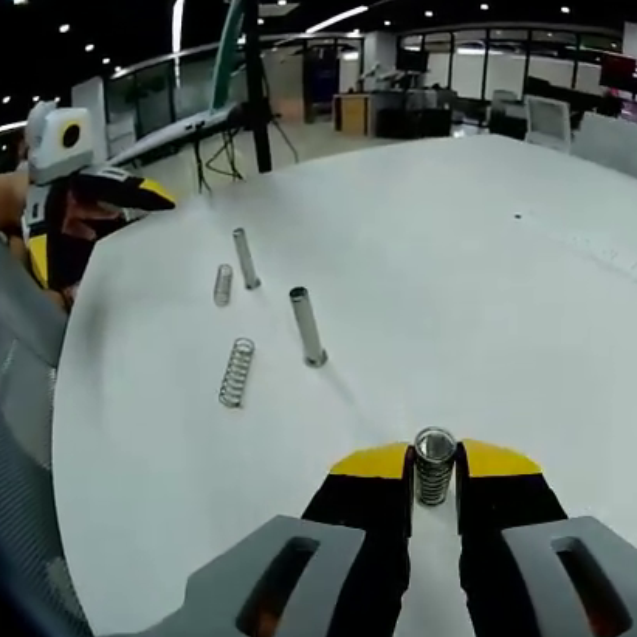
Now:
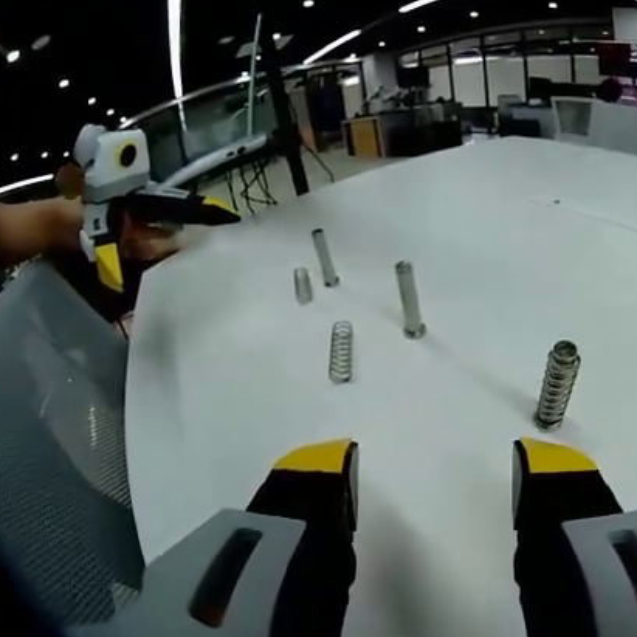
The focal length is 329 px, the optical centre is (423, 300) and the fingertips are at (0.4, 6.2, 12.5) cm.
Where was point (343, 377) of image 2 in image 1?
[233, 401]
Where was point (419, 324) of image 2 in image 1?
[320, 352]
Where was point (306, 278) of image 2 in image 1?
[229, 276]
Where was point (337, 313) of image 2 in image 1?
[247, 324]
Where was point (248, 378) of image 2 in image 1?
[152, 385]
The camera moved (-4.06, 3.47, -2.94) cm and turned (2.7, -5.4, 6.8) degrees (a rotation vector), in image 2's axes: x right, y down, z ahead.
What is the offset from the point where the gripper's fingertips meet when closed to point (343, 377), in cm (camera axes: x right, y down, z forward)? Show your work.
Same point in image 1: (233, 401)
Lens distortion: too large to triangulate
Depth by eye ≈ 21.4 cm
Right of the camera ≈ -5.5 cm
Down from the camera ≈ 5.2 cm
From the fingertips = (right, down, depth) - fingertips = (-5.5, 5.2, 21.4) - (0.4, 6.2, 12.5) = (-5.9, -1.0, 8.9) cm
Between the fingers? no
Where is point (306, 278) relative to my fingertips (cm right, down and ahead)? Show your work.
Same point in image 1: (229, 276)
Lens distortion: too large to triangulate
Depth by eye ≈ 32.2 cm
Right of the camera ≈ -12.1 cm
Down from the camera ≈ -2.3 cm
From the fingertips = (right, down, depth) - fingertips = (-12.1, -2.3, 32.2) - (0.4, 6.2, 12.5) = (-12.5, -8.5, 19.7) cm
Between the fingers? no
